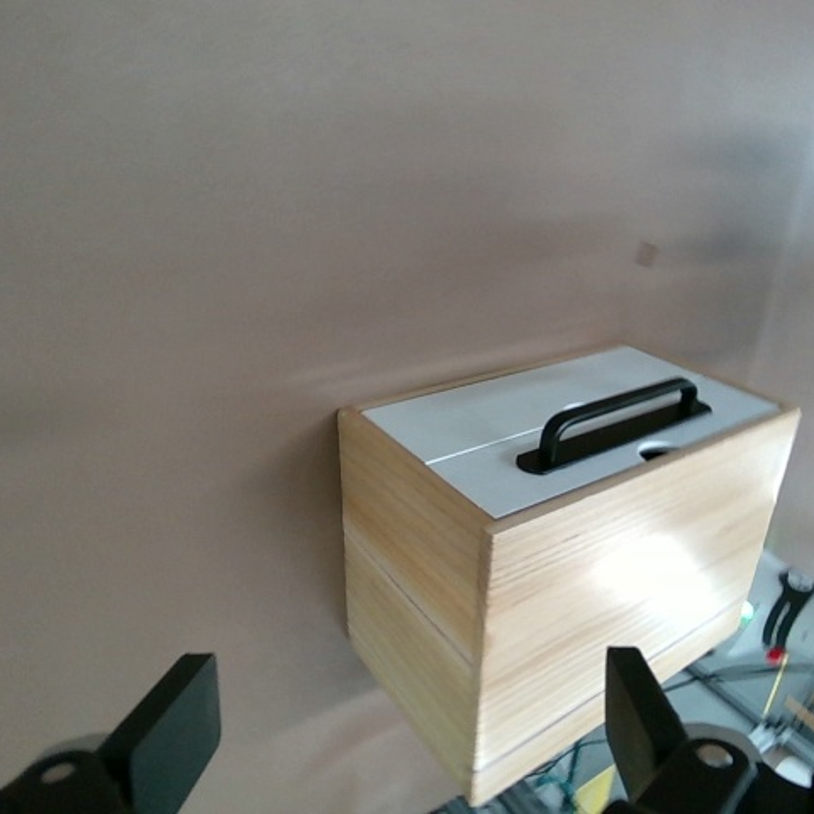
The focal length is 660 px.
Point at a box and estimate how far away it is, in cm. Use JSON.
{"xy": [572, 560], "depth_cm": 44.8}
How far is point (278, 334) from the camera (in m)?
0.485
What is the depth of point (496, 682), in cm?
45.0
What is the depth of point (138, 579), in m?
0.493
